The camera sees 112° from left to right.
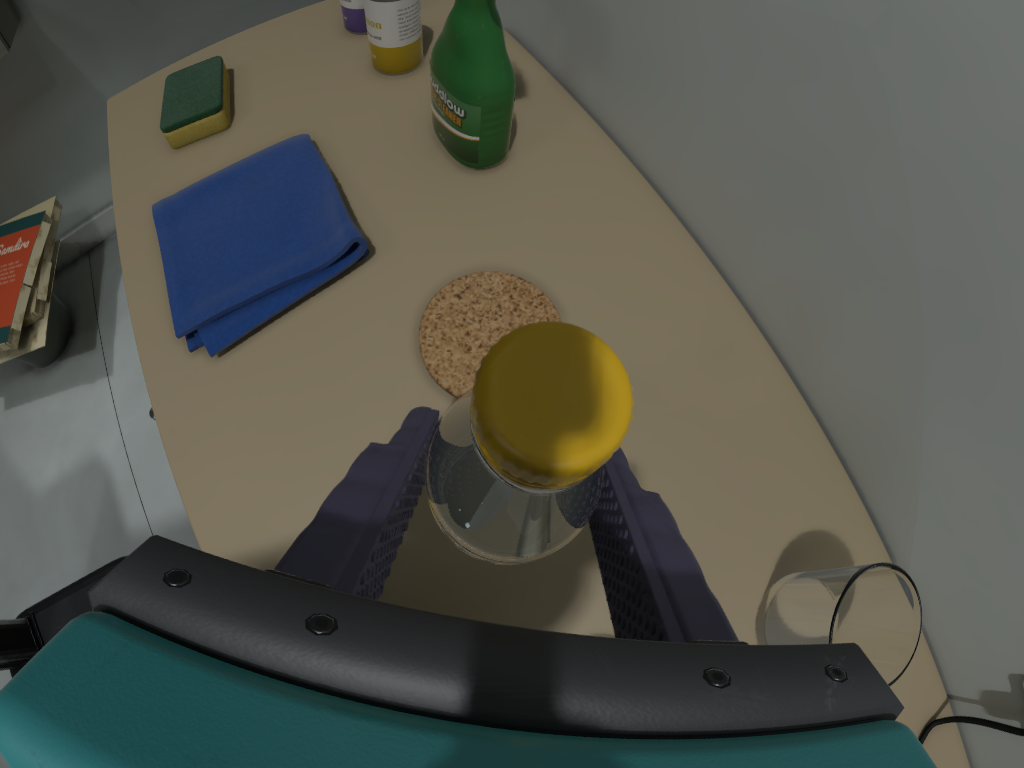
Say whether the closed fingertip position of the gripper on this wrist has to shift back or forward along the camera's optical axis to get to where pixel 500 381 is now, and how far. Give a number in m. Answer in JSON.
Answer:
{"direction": "back", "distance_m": 0.110}

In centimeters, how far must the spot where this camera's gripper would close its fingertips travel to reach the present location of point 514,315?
17.1

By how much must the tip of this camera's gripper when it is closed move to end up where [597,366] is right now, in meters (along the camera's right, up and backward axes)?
(0.016, 0.030, 0.108)

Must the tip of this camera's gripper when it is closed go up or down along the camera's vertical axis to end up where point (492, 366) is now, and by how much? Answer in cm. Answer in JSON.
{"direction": "up", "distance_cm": 3.0}

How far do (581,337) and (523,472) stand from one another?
28 mm

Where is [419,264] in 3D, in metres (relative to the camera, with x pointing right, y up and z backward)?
(-0.068, 0.088, -0.374)

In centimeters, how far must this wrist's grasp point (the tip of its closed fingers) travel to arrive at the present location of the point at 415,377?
15.8

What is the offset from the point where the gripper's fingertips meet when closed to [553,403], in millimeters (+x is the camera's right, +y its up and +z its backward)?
(7, 23, 111)

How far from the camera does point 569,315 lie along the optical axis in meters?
0.37

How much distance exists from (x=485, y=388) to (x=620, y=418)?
0.03m

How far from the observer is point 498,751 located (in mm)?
49

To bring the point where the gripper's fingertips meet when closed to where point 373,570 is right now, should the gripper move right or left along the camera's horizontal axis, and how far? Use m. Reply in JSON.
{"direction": "left", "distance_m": 0.030}

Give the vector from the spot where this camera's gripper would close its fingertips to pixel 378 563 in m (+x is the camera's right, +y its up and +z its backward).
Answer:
(-0.031, -0.014, 0.094)

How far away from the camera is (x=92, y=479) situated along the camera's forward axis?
1.02 meters

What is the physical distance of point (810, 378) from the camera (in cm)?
35.7

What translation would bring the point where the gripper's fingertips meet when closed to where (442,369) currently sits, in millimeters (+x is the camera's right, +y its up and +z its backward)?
(-46, 37, -137)

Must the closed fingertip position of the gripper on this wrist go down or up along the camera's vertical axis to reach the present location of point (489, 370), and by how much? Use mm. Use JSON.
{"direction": "up", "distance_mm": 30}

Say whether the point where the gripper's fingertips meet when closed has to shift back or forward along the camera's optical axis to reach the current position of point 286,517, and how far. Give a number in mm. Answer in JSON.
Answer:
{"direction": "forward", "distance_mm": 103}

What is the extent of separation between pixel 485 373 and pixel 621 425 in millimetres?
27

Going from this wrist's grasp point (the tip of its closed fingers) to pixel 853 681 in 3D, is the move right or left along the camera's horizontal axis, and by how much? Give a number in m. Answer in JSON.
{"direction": "right", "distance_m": 0.057}
